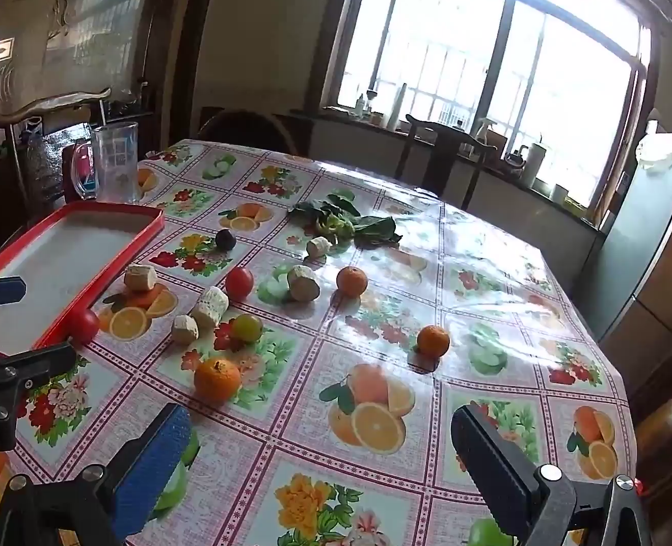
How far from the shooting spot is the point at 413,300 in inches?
15.31

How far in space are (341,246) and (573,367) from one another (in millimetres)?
361

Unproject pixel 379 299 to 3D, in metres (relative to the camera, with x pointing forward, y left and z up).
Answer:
(0.376, -0.053, -0.031)

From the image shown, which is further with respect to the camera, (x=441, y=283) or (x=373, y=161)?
(x=373, y=161)

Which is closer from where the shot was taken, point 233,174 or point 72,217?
point 72,217

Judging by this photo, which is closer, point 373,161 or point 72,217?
point 72,217

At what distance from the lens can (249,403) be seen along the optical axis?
221 mm

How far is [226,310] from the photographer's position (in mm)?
302

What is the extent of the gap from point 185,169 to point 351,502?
0.61 metres

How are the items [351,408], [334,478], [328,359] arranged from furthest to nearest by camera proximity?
[328,359] → [351,408] → [334,478]

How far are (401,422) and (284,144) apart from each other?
1.76 metres

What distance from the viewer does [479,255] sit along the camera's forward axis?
505 mm

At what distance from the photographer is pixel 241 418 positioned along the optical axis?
208 mm

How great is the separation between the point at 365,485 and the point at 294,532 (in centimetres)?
6.2

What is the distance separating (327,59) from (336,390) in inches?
70.61

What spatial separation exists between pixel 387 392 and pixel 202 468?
0.548ft

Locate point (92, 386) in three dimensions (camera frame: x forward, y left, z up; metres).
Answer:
(0.186, 0.198, -0.086)

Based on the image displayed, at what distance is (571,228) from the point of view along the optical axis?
1382 millimetres

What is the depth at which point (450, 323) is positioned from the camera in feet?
1.19

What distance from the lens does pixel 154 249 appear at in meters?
0.36

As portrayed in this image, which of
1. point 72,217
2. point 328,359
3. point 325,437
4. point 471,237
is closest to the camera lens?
point 325,437

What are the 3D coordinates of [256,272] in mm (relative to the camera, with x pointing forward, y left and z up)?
(367, 94, 2)

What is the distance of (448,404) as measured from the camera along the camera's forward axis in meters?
0.26
